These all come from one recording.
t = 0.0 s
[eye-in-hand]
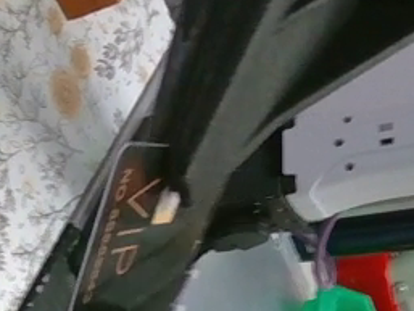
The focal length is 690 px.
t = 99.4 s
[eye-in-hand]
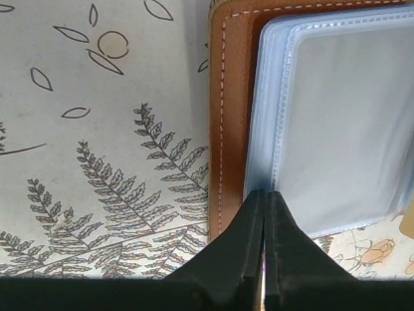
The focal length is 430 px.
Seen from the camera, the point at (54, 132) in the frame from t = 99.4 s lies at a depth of 0.120 m.
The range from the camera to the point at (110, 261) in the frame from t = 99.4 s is 0.156 m.
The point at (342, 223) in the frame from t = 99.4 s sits 0.166 m from the camera.
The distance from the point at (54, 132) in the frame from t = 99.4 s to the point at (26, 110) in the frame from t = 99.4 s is 0.009 m.
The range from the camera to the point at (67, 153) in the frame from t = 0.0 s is 0.517 m.
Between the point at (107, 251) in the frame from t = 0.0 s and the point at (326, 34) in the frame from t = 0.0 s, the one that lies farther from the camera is the point at (326, 34) in the frame from t = 0.0 s.
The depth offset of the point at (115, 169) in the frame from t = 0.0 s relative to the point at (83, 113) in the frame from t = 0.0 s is -0.423 m.
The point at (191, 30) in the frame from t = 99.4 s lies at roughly 0.112 m from the camera.
